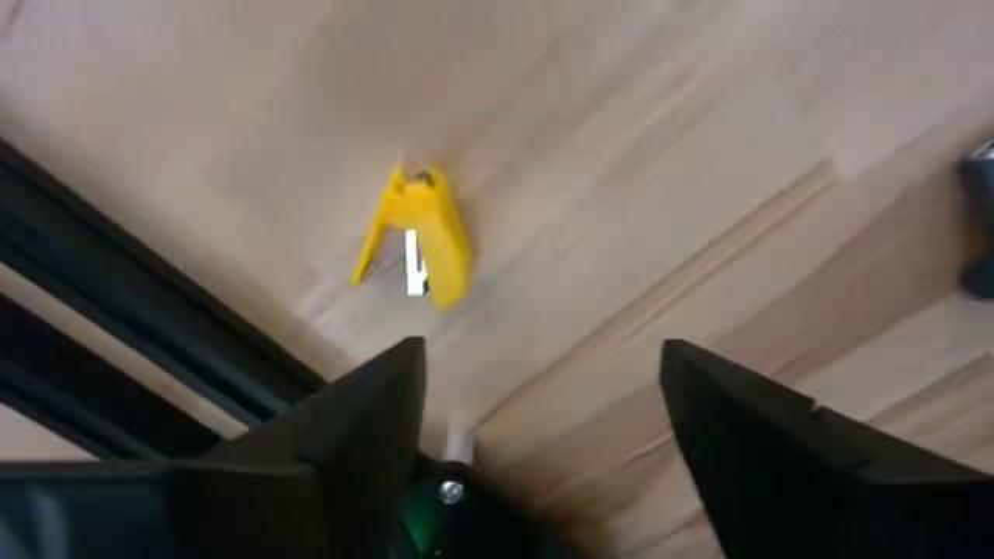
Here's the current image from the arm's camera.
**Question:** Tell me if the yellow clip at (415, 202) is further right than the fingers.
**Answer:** no

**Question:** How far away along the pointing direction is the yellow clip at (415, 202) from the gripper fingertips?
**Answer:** approx. 0.044 m

